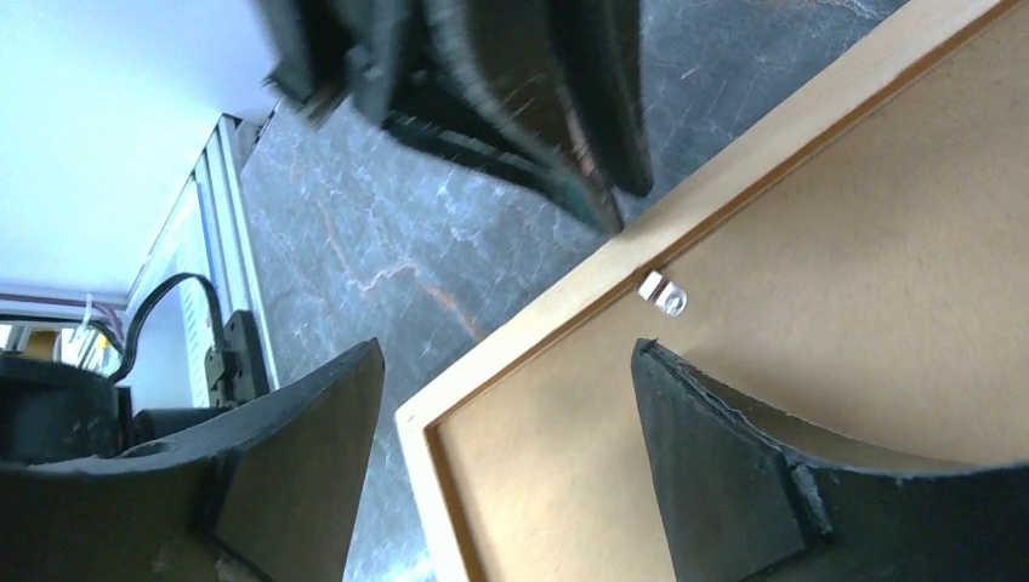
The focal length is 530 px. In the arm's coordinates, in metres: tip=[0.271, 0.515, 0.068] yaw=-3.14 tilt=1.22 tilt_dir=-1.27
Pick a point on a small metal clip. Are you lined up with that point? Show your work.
Small metal clip: pixel (659, 290)
Spot straight below the gripper: (586, 362)
Offset right in the picture ≈ 0.030 m
Offset up in the picture ≈ 0.021 m
Picture right, in the arm's axes = (cos(yaw), sin(yaw)) = (cos(-3.14), sin(-3.14)) = (-1.000, -0.002)
Picture up, in the arm's axes = (-sin(yaw), cos(yaw)) = (0.002, -1.000)
Move = offset right × picture right + offset up × picture up = 0.030 × (-1.000, -0.002) + 0.021 × (0.002, -1.000) = (-0.030, -0.021) m
Target = tip + move = (0.271, 0.515) + (-0.030, -0.021) = (0.241, 0.494) m
Distance to move = √((-0.030)² + (-0.021)²) = 0.037 m
Lined up (within 0.02 m)? 0.037 ≥ 0.02, so no
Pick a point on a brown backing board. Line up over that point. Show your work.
Brown backing board: pixel (527, 460)
Spot straight below the gripper: (586, 362)
Offset right in the picture ≈ -0.027 m
Offset up in the picture ≈ -0.034 m
Picture right, in the arm's axes = (cos(yaw), sin(yaw)) = (cos(-3.14), sin(-3.14)) = (-1.000, -0.002)
Picture up, in the arm's axes = (-sin(yaw), cos(yaw)) = (0.002, -1.000)
Move = offset right × picture right + offset up × picture up = -0.027 × (-1.000, -0.002) + (-0.034) × (0.002, -1.000) = (0.027, 0.034) m
Target = tip + move = (0.271, 0.515) + (0.027, 0.034) = (0.298, 0.549) m
Distance to move = √(0.027² + 0.034²) = 0.043 m
Lined up already (within 0.02 m)? 0.043 ≥ 0.02, so no
